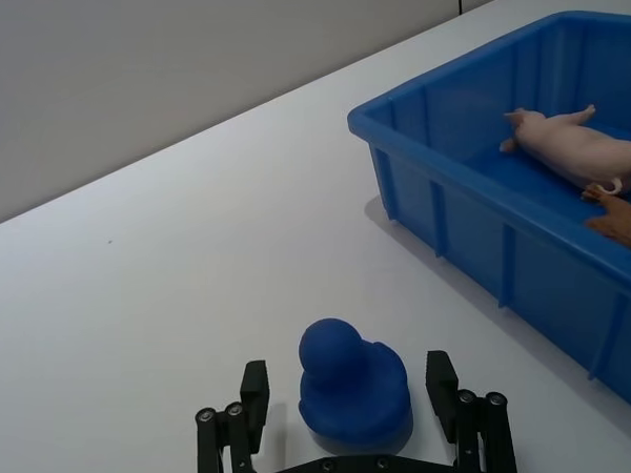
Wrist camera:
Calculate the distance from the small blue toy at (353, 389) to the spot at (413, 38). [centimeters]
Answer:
49.3 centimeters
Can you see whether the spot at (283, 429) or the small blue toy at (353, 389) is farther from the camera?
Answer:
The spot at (283, 429)
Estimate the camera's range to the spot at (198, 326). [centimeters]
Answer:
23.1 centimeters
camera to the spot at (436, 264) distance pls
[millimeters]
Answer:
221 millimeters
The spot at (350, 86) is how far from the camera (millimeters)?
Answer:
444 millimeters
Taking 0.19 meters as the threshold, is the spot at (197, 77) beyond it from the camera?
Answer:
Yes
